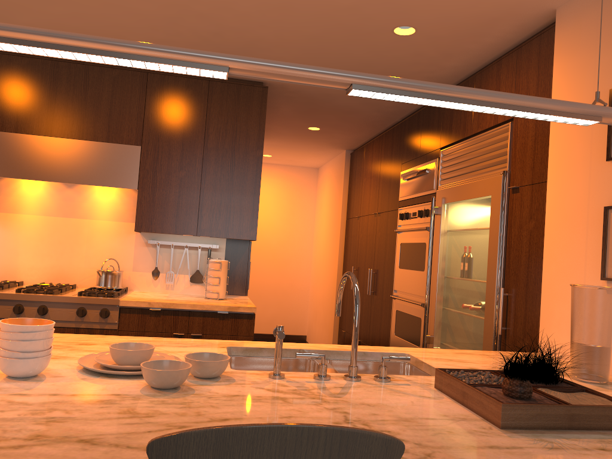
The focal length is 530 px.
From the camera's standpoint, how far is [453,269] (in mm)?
3544

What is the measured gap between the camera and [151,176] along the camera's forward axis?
386 cm

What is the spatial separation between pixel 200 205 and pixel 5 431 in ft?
9.63

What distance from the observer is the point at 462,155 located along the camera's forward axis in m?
3.58

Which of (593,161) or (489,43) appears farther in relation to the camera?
(489,43)

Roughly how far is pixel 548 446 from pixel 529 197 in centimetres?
182

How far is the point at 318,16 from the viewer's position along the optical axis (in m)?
2.88

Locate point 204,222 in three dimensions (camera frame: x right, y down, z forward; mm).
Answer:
(-754, -51, 3922)

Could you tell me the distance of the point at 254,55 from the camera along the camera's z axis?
3.52m

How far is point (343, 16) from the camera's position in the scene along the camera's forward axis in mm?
2853

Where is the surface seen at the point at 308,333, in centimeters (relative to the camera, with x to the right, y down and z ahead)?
(3, 153, 782)

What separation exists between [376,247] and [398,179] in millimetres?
782

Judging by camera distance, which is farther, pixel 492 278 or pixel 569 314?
pixel 492 278

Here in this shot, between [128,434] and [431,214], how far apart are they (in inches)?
120

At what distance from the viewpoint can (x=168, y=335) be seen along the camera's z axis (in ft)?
11.5

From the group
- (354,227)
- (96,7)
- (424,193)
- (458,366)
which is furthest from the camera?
(354,227)

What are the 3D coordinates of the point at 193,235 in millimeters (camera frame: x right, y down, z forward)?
(-826, 42, 3905)

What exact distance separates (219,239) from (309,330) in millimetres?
3850

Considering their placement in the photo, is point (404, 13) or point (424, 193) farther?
point (424, 193)

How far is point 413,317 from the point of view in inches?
163

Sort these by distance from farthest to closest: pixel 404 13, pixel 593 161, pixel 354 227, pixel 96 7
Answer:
1. pixel 354 227
2. pixel 96 7
3. pixel 404 13
4. pixel 593 161

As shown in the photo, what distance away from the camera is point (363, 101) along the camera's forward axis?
4.40 meters

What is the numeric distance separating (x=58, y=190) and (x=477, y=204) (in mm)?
3039
